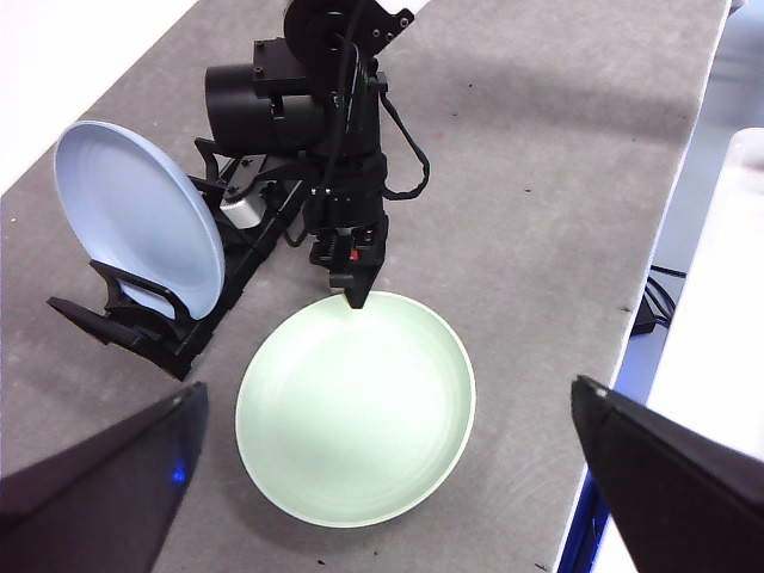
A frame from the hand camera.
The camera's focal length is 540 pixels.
Question: How big is the gap between the gripper tips and the shallow round pale green plate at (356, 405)? Answer in cm.
Answer: 33.8 cm

